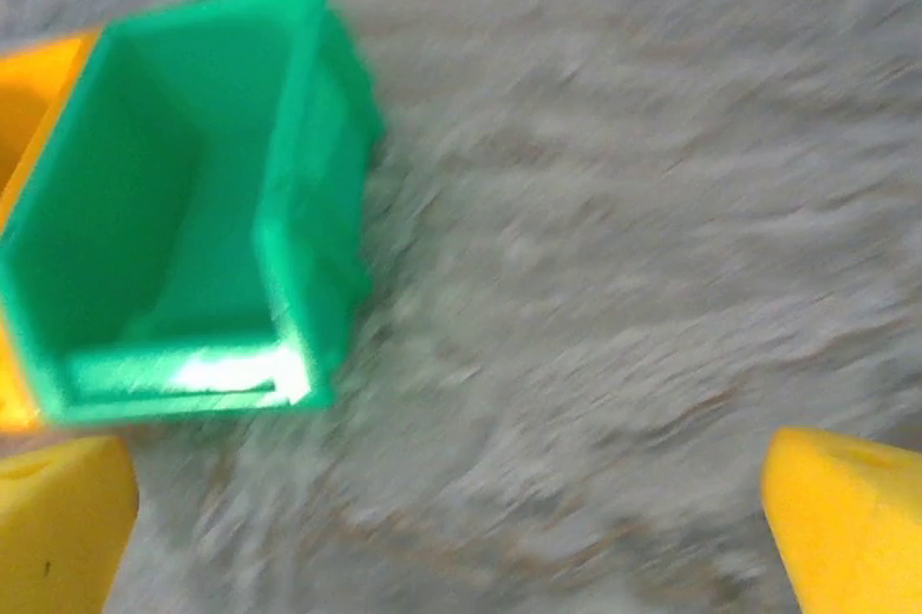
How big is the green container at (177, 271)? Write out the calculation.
True size ≈ 13.7 cm
Opposite edges: (12, 210), (363, 184)
Apparent size = √((363 − 12)² + (210 − 184)²) = 352 px
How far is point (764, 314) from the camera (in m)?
0.217
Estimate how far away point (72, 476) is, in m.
0.079
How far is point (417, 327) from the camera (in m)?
0.255
